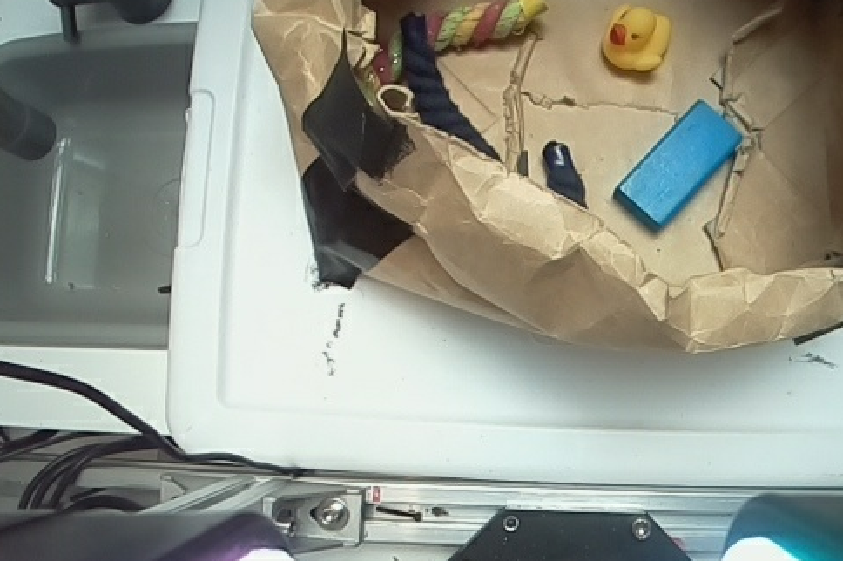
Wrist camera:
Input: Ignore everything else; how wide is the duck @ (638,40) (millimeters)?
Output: About 33 mm
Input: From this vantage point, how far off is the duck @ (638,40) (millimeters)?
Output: About 272 mm
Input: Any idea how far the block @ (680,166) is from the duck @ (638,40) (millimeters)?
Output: About 64 mm
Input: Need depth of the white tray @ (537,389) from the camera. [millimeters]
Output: About 279 mm
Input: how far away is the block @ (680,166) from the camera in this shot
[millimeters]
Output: About 275 mm
